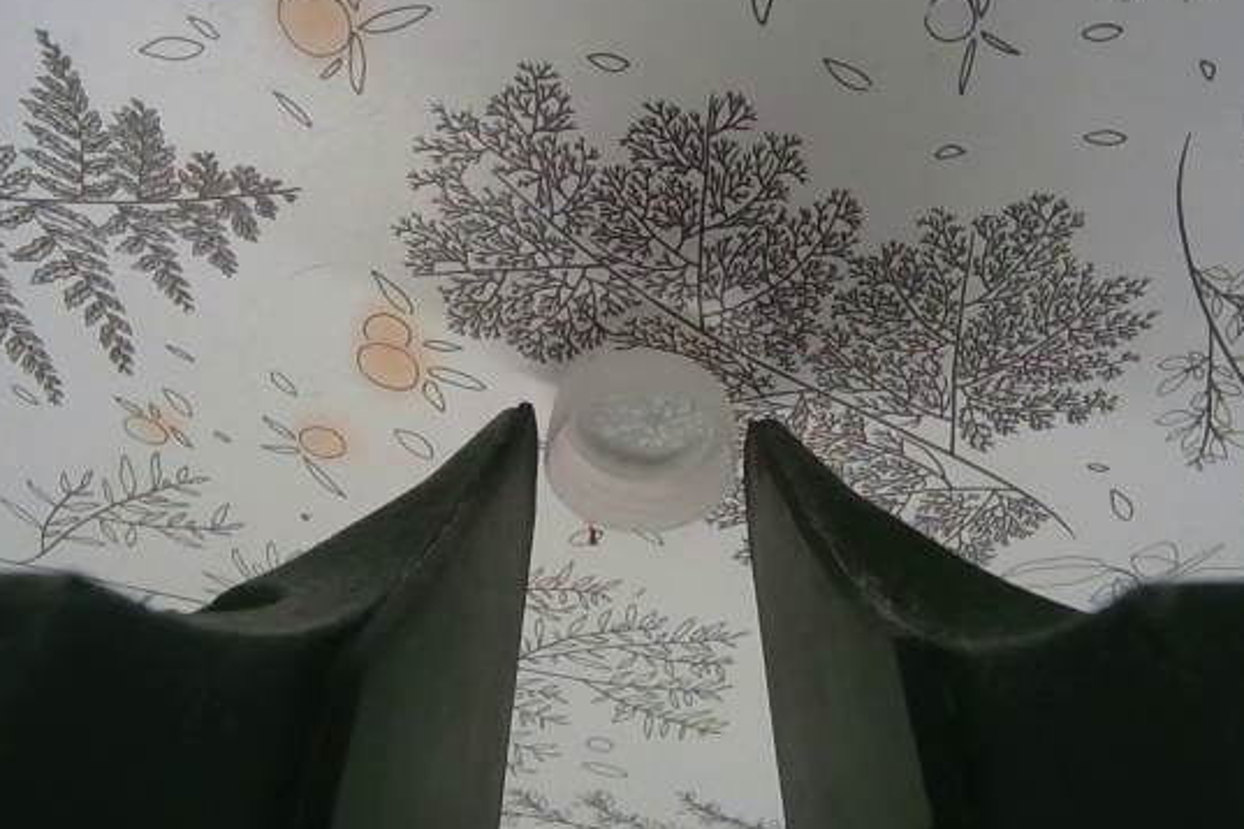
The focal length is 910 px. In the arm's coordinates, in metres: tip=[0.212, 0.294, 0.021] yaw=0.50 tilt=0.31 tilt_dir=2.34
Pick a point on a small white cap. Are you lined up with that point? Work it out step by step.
Small white cap: pixel (638, 457)
Spot straight below the gripper: (642, 415)
Gap right in the image ≈ 0.000 m
Gap up in the image ≈ -0.007 m
Image right, in the arm's axes = (cos(yaw), sin(yaw)) = (cos(0.50), sin(0.50)) = (0.878, 0.479)
Image up, in the arm's axes = (-sin(yaw), cos(yaw)) = (-0.479, 0.878)
Move = gap right × image right + gap up × image up = 0.000 × (0.878, 0.479) + (-0.007) × (-0.479, 0.878) = (0.003, -0.006) m
Target = tip + move = (0.212, 0.294) + (0.003, -0.006) = (0.215, 0.288) m
Distance to move = √(0.003² + (-0.006)²) = 0.007 m
Lined up (within 0.02 m)? 0.007 < 0.02, so yes
